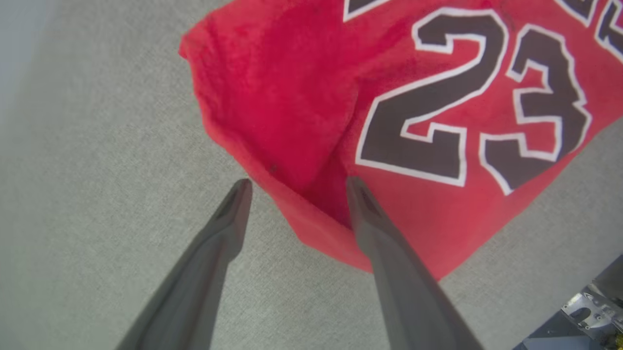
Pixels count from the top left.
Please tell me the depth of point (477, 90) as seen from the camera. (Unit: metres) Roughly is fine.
Approximately 0.11 m.
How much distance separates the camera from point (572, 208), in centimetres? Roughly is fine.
Approximately 16 cm.
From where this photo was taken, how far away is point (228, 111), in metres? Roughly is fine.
Approximately 0.11 m.
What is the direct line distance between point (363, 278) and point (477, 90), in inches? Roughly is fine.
Approximately 5 in.
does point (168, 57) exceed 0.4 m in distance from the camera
No.
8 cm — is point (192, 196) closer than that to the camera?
No.
